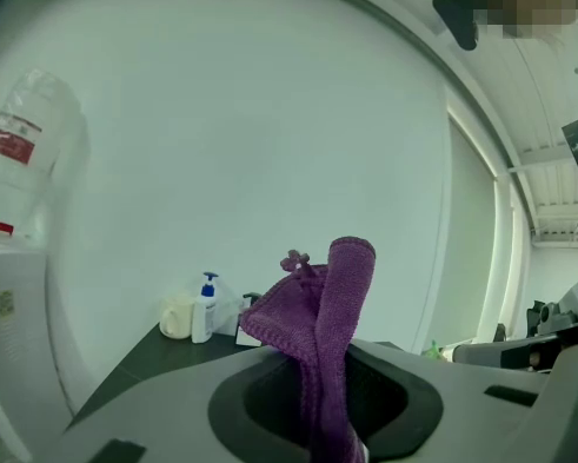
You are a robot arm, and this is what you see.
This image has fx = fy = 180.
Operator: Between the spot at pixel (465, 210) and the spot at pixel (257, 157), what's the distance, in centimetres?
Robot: 160.9 centimetres
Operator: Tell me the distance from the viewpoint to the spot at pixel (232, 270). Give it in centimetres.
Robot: 48.2 centimetres
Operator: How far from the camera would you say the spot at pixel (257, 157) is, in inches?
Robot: 20.2 inches
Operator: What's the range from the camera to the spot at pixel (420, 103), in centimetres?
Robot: 73.7 centimetres
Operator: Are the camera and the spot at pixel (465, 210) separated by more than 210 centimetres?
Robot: no
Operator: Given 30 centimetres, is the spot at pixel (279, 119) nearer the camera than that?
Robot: no
